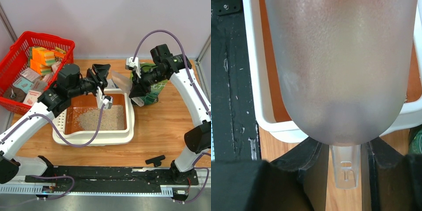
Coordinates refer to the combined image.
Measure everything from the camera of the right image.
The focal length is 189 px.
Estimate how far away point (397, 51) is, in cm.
8.0
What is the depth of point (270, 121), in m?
0.265
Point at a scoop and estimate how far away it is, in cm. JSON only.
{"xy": [344, 66], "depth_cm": 7.7}
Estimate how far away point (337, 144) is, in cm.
9.8
